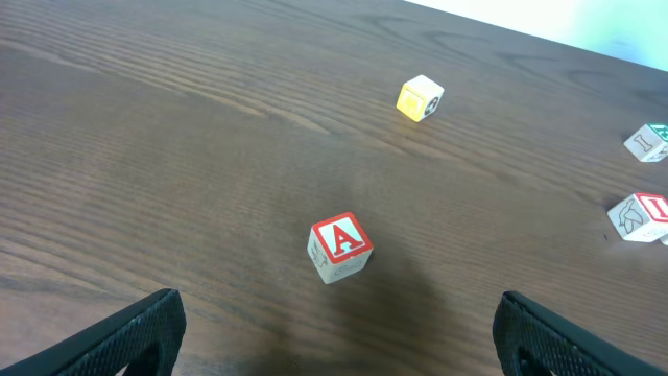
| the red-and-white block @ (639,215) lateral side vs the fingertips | right |
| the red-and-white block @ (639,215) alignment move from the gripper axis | 10.0 inches to the right, then 2.8 inches down |
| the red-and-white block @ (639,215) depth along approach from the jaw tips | 6.7 inches |
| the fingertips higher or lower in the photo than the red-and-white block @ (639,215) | lower |
